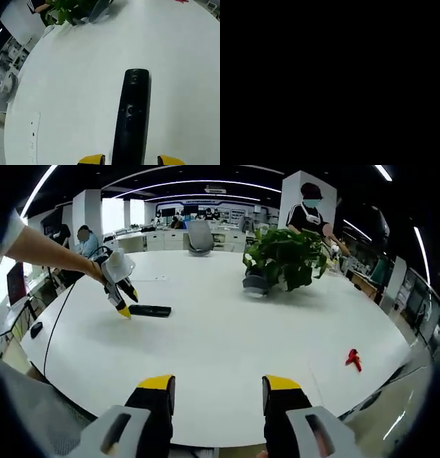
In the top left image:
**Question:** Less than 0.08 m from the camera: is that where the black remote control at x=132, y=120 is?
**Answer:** No.

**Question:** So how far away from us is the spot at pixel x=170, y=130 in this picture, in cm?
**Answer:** 10.7 cm.

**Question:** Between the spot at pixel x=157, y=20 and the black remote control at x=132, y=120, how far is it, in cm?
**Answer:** 28.7 cm.

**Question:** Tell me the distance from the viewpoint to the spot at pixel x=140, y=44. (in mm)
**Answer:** 205 mm.

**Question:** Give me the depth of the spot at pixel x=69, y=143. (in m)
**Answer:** 0.150 m.

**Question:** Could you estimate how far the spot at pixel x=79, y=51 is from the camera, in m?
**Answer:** 0.272 m.

